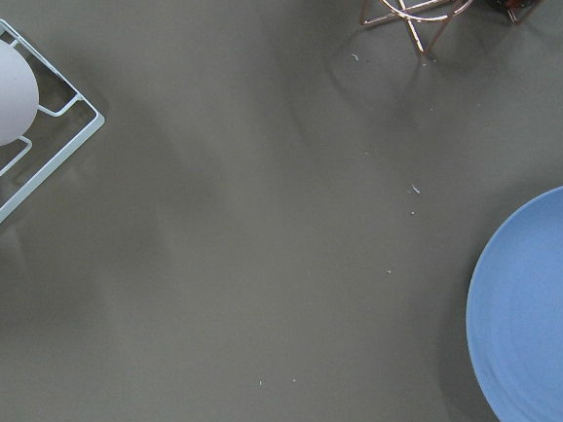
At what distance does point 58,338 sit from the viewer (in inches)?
14.44

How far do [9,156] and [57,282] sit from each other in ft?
0.387

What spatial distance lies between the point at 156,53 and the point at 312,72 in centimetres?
13.9

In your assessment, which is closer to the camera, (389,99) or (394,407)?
(394,407)

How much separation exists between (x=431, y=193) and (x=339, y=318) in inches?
5.11

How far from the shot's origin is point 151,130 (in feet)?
1.284

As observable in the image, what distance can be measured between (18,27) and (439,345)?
1.499ft

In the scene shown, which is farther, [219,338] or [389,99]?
[389,99]

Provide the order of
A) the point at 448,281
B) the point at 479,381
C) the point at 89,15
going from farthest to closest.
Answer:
the point at 89,15 → the point at 448,281 → the point at 479,381

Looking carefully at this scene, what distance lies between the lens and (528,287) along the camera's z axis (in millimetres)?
365

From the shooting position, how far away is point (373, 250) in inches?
14.72

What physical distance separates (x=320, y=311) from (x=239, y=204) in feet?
0.365

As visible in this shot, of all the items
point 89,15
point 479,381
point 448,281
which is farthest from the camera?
point 89,15

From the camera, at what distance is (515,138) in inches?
15.21

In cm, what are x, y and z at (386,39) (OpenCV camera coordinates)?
(9.2, -15.2, 40.1)

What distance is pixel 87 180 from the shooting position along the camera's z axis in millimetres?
386

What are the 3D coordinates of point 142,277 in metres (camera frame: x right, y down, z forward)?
(-0.114, 0.055, 0.373)

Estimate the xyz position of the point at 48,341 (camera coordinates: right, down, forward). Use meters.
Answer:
(-0.189, 0.106, 0.367)

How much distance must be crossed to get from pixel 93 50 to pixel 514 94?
0.371m

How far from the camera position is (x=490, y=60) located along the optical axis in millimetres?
396

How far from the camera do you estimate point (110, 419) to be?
35.7cm

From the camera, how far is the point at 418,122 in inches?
15.33

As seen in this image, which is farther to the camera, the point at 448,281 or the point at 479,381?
the point at 448,281
